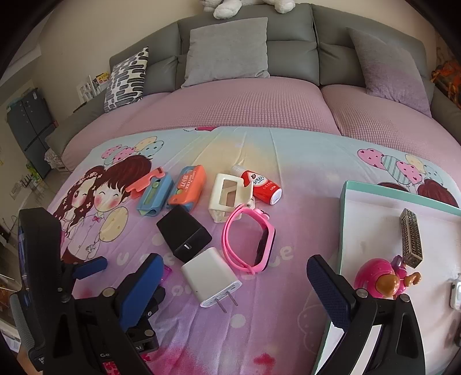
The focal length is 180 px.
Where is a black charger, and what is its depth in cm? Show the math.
Location: (184, 232)
Edge pixels: (168, 247), (197, 220)
Apparent size = √((197 - 168)² + (247 - 220)²) = 40 px
True size ≈ 4.0 cm
Depth = focal length × true size / apparent size = 180 × 4.0 / 40 = 18.0 cm
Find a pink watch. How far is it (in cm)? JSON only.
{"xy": [249, 239], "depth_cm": 18.3}
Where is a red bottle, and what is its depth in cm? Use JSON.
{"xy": [262, 184], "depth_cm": 20.3}
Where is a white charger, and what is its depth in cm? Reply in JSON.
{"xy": [210, 278], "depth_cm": 14.2}
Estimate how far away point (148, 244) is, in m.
0.20
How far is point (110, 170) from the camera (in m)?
0.31
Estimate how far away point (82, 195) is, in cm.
28.7
